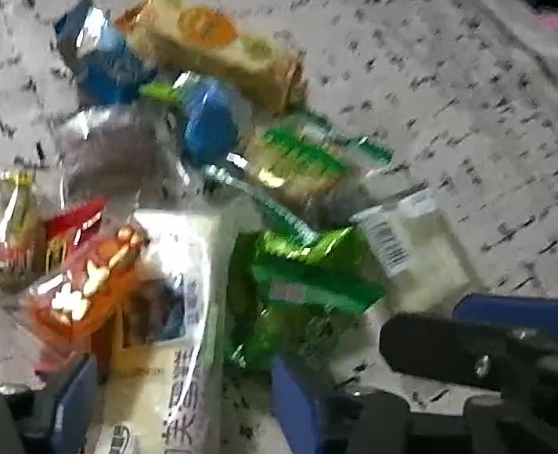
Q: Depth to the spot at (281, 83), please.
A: roughly 309mm
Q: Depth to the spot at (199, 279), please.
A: roughly 219mm
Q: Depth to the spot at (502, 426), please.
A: roughly 89mm
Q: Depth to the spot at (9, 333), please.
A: roughly 208mm
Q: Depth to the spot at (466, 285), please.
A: roughly 282mm
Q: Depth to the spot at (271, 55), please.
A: roughly 308mm
